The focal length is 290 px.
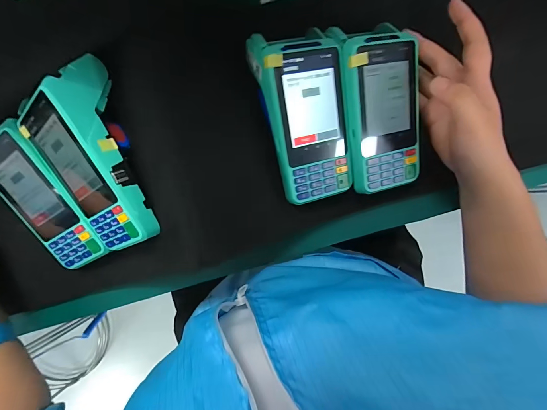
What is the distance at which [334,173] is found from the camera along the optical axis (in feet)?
0.99

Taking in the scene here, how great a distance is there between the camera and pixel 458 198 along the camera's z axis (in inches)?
12.94

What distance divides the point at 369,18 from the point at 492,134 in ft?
0.70

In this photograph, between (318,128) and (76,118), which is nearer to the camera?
(76,118)

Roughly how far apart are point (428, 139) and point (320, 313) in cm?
23.1

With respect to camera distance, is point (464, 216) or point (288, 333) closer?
point (288, 333)

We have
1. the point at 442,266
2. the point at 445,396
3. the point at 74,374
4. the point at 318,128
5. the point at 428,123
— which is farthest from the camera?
the point at 74,374

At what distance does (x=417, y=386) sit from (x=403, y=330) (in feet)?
0.10

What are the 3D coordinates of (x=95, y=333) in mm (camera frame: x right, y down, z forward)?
(-653, 473, 1081)

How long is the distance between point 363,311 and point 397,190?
0.592 feet

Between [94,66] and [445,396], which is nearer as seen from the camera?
[445,396]

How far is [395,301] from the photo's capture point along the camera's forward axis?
0.20m

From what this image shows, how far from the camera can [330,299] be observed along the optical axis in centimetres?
22.3

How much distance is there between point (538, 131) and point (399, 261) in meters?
0.28

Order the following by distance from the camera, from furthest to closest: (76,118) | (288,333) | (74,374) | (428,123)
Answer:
(74,374)
(428,123)
(76,118)
(288,333)

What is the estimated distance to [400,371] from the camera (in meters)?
0.17

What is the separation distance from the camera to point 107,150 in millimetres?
246

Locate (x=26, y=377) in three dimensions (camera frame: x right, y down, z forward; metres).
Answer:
(-0.254, 0.177, 0.303)

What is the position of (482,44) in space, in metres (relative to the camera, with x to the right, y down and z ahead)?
(0.177, -0.136, 0.249)

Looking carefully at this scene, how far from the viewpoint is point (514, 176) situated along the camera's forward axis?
279 millimetres

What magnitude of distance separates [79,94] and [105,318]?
3.662ft

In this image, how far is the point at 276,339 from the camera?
202mm

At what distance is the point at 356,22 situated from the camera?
37.5cm
